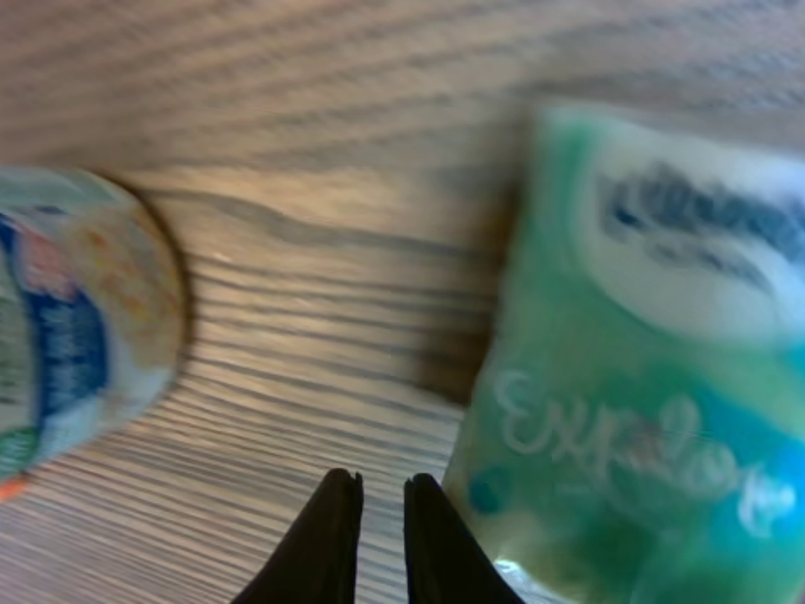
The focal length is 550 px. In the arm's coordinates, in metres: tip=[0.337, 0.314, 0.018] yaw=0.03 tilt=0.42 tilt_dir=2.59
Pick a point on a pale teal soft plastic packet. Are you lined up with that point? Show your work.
Pale teal soft plastic packet: at (701, 371)
Going straight down, the gripper lands at: (426, 438)
Gap right in the picture ≈ 0.046 m
Gap up in the picture ≈ 0.029 m
Picture right, in the arm's axes = (cos(yaw), sin(yaw)) = (cos(0.03), sin(0.03)) = (1.000, 0.030)
Picture up, in the arm's axes = (-sin(yaw), cos(yaw)) = (-0.030, 1.000)
Move = gap right × picture right + gap up × picture up = 0.046 × (1.000, 0.030) + 0.029 × (-0.030, 1.000) = (0.045, 0.030) m
Goal = tip + move = (0.337, 0.314) + (0.045, 0.030) = (0.382, 0.344) m
Length of the move = √(0.045² + 0.030²) = 0.054 m
Lined up (within 0.02 m)? 0.054 ≥ 0.02, so no
